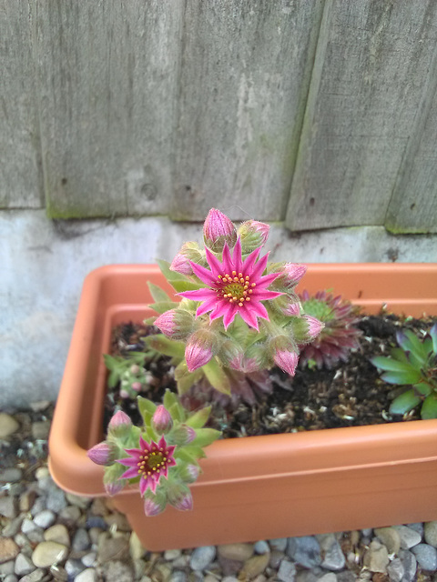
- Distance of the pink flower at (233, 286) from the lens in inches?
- Its depth is about 7.8 in.
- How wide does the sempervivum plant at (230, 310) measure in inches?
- Close to 2.0 in.
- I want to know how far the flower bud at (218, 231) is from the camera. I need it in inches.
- Depth: 8.2 in.
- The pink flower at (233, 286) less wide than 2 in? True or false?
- True.
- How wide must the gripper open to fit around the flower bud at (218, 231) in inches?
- Around 0.4 in, I'd say.
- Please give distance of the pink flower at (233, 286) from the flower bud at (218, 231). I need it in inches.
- Roughly 0.8 in in a straight line.
